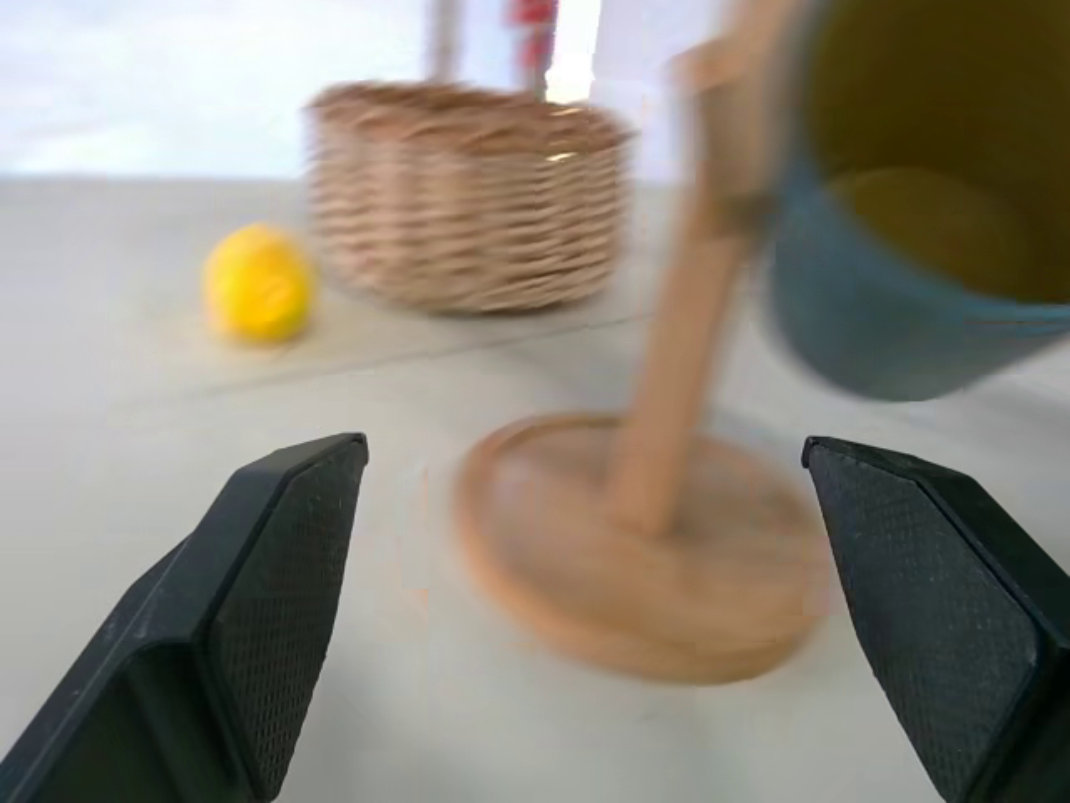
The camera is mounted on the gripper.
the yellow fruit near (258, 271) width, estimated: 5.1 centimeters
